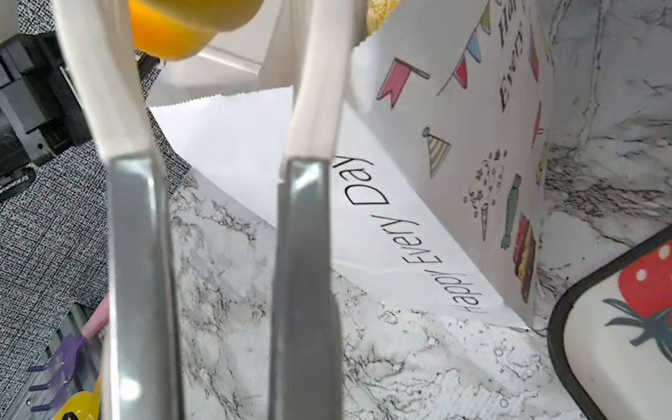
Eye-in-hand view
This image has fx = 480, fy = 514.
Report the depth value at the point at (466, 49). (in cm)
21.3 centimetres.
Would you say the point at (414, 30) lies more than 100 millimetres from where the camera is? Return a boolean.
True
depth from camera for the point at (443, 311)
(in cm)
38.2 centimetres.
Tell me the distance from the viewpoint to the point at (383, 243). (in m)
0.275 metres.
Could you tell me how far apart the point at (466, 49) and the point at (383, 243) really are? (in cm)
10.5 centimetres.
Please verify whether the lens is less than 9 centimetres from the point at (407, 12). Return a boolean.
False
